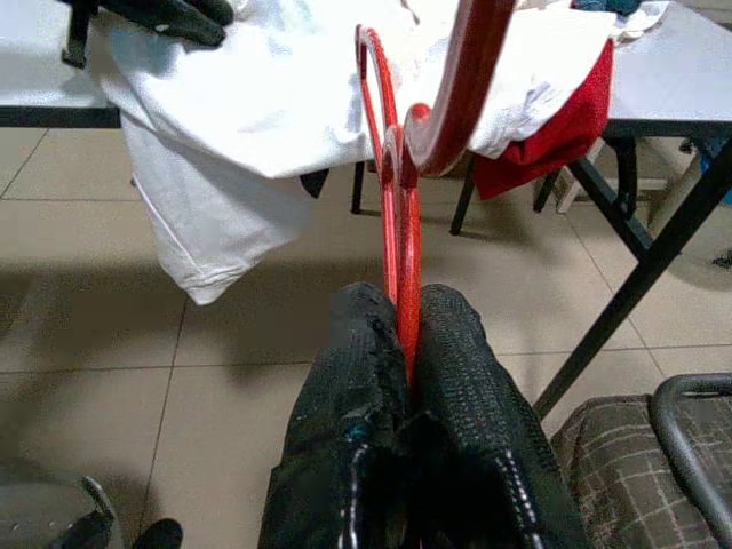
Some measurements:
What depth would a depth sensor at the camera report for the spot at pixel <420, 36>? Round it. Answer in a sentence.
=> It's about 13 inches away.
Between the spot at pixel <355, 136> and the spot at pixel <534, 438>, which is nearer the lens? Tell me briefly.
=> The spot at pixel <534, 438>.
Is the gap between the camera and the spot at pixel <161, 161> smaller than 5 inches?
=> no
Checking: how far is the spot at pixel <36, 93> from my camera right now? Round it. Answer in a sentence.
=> It's 12 inches away.
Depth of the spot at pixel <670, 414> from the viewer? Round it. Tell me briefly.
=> Roughly 20 inches.
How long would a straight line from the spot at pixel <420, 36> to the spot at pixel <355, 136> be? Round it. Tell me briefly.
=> Just about 4 inches.
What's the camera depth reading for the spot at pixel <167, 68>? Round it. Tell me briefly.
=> About 12 inches from the camera.
